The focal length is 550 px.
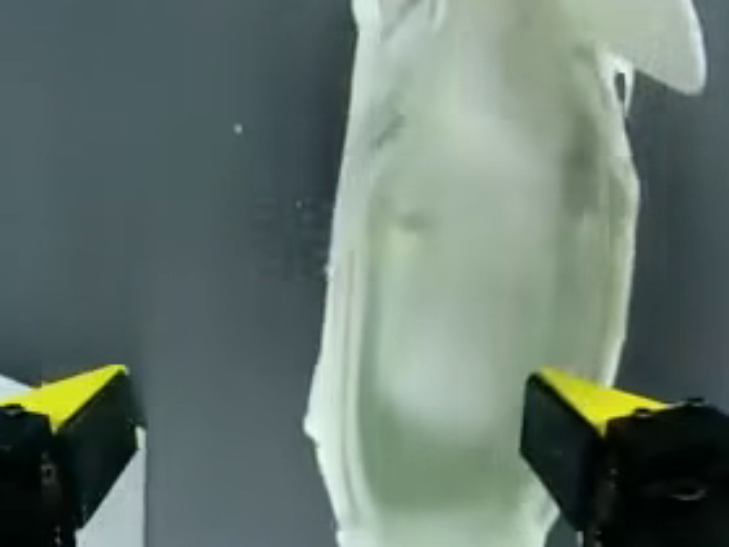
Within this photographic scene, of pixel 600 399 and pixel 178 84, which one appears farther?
pixel 178 84

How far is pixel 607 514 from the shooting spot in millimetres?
79

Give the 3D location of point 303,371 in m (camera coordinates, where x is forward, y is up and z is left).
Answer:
(0.224, -0.041, 0.025)

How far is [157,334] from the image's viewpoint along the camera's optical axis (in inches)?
8.91

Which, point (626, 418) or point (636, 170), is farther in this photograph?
point (636, 170)

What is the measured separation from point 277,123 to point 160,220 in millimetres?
65

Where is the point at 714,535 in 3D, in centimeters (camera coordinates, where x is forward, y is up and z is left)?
(5.8, -3.8, -4.7)

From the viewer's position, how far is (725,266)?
21.1cm

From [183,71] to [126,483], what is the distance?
0.609 feet

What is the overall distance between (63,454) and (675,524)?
95 millimetres

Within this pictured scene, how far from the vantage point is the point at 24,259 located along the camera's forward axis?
22.7 centimetres

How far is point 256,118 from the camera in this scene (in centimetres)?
21.4

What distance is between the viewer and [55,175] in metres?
0.222

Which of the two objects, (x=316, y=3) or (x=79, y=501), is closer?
(x=79, y=501)

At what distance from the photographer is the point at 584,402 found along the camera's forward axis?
9.7 cm

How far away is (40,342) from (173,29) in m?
0.160

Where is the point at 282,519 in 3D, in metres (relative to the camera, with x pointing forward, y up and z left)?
(0.234, -0.115, 0.035)

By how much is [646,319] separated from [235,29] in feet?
0.706

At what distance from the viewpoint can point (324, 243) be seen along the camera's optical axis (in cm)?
21.8

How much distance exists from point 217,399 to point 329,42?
0.518ft

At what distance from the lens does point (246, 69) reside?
212 mm
